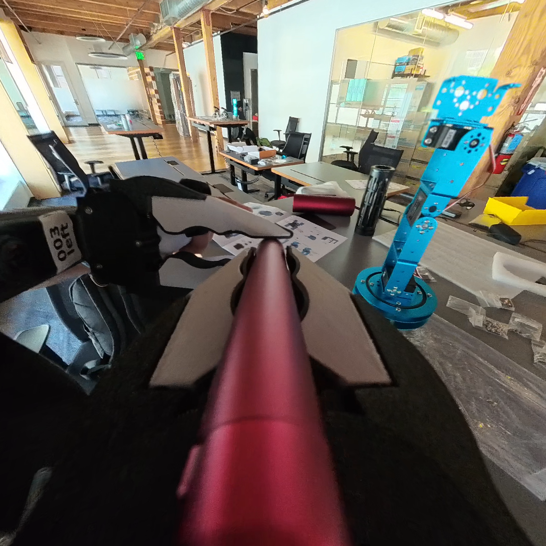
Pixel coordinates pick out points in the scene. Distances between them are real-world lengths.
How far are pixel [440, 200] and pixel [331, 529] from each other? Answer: 0.31 m
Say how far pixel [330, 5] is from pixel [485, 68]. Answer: 3.05 m
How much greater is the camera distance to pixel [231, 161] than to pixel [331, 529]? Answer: 3.45 m
